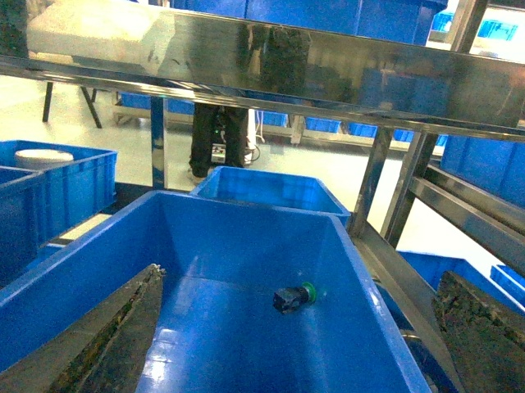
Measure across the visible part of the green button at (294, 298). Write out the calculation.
True size ≈ 4.0 cm
Endpoints: (292, 288), (297, 309)
Size in the image = √((297 − 292)² + (309 − 288)²) = 22 px
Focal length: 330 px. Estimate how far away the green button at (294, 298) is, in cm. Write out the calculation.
Depth = focal length × true size / size in the image = 330 × 4.0 / 22 = 60.0 cm
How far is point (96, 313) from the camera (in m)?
0.075
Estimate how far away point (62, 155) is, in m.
0.964
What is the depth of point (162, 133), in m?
0.958
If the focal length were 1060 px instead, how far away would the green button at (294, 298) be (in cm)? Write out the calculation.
Depth = focal length × true size / size in the image = 1060 × 4.0 / 22 = 192.7 cm
